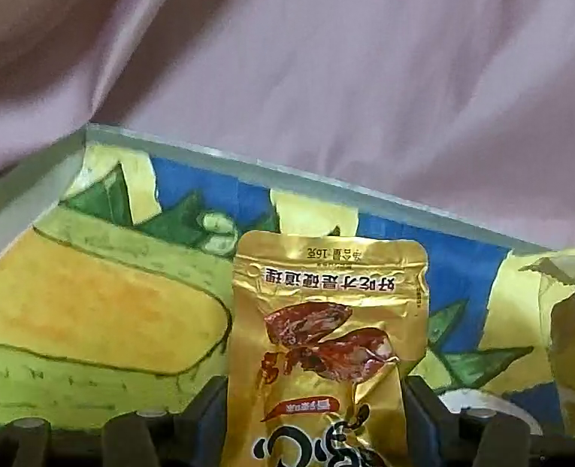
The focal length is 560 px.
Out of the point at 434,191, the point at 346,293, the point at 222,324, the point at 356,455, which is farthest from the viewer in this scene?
the point at 434,191

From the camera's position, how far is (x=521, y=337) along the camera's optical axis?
28.1 centimetres

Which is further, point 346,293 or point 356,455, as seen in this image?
point 346,293

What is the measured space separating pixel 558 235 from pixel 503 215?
66 mm

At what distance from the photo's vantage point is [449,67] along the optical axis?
14.77 inches

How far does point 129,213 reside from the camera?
0.980ft

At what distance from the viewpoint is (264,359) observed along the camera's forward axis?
145mm

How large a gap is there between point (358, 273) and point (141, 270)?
0.135 metres

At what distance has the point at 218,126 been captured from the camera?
40.4cm

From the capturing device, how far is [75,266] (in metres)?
0.250

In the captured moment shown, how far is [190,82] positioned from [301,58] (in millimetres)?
82

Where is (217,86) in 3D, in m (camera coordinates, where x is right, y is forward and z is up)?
(-0.051, 0.398, 0.107)

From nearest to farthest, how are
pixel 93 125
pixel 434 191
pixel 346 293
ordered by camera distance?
pixel 346 293
pixel 93 125
pixel 434 191

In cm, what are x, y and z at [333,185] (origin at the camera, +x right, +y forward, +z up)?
(2.7, 32.6, 2.8)

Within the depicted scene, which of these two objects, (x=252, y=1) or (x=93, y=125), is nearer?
(x=93, y=125)

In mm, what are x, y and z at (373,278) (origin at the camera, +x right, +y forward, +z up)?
(24, 159, -13)

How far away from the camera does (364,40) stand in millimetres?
382

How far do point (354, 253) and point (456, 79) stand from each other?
0.865ft

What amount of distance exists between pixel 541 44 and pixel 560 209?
0.501 ft

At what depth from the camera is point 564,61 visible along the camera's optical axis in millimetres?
350

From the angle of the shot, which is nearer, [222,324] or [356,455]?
[356,455]

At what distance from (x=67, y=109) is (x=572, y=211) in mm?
402

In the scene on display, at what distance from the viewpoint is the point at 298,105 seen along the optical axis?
1.325 ft
